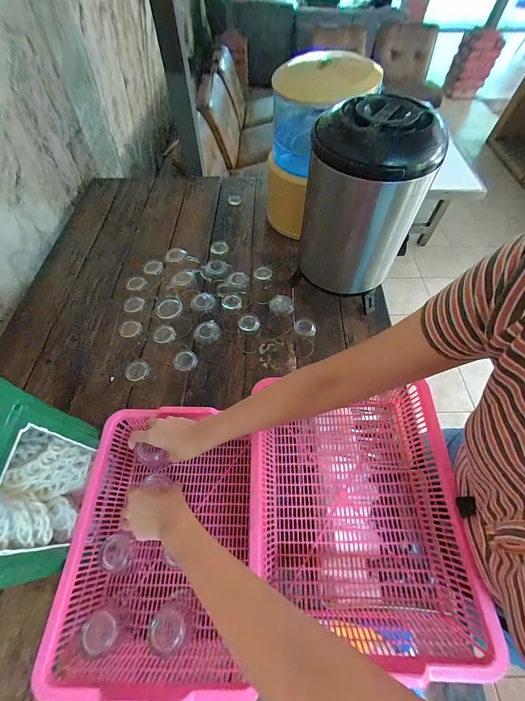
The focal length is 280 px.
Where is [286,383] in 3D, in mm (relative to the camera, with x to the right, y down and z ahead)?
(34, 46, 400)

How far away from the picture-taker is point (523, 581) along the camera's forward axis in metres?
0.205

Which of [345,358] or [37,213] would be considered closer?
[345,358]

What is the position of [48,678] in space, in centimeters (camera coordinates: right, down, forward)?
(-28.5, 43.6, 37.8)

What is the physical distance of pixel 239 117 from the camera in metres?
1.838

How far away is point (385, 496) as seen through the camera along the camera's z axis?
0.513 metres

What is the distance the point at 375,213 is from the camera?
21.63 inches

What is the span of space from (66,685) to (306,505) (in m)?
0.399

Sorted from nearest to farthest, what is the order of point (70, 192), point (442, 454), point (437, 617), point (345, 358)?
point (345, 358), point (437, 617), point (442, 454), point (70, 192)

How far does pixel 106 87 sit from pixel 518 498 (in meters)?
1.784

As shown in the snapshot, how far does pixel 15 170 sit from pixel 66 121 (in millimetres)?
322

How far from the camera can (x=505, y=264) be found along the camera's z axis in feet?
0.686

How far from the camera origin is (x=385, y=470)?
53.4cm

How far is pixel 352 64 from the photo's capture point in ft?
2.221

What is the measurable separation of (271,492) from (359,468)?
17.3 centimetres

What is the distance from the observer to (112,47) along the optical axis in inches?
47.72

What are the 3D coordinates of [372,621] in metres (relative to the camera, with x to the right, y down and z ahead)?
(0.166, 0.409, 0.429)

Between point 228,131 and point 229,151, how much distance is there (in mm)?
100

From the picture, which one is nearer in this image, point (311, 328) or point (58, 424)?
point (58, 424)

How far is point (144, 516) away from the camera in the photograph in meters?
0.401

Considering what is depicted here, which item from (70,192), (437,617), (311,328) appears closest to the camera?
(437,617)

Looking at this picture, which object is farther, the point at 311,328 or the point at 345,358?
the point at 311,328

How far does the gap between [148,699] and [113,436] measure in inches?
14.28
